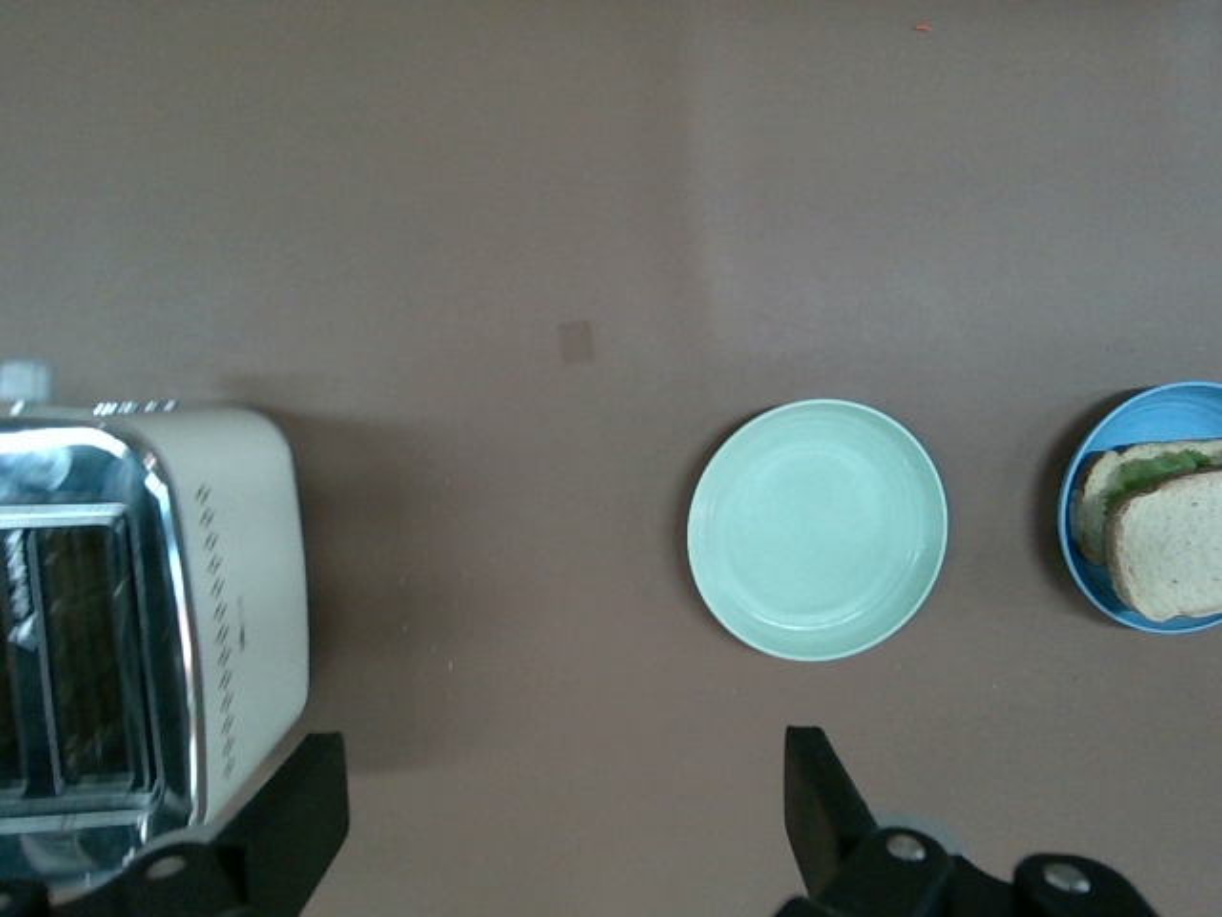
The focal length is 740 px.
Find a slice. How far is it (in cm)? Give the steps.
Position in the image: (1165, 530)
Opposite edges: (1163, 484), (1163, 619)
Size in pixels = 619 - 484 = 135 px
Actual size ≈ 10.1 cm
Depth = focal length · actual size / size in pixels = 740 · 10.1 / 135 = 55.4 cm
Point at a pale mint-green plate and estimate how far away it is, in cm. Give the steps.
Position in the image: (816, 524)
Opposite edges: (817, 400), (817, 660)
Size in pixels = 660 - 400 = 260 px
Actual size ≈ 19.9 cm
Depth = focal length · actual size / size in pixels = 740 · 19.9 / 260 = 56.6 cm
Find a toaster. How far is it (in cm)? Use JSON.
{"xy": [155, 669], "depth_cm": 37.5}
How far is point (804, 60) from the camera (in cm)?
53.6
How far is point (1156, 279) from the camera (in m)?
0.57
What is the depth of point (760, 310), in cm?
55.3
